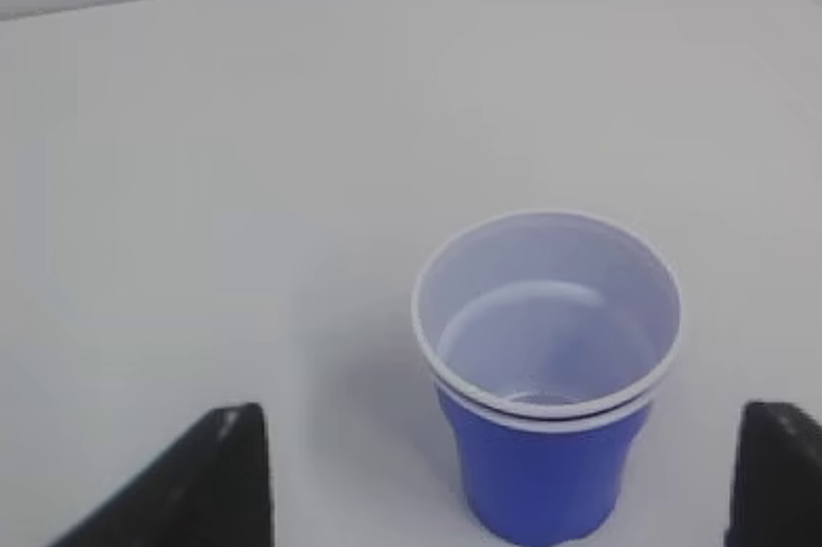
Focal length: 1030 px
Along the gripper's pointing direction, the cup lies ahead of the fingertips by 16.6 centimeters.
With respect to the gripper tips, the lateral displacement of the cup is 1.5 centimeters right.
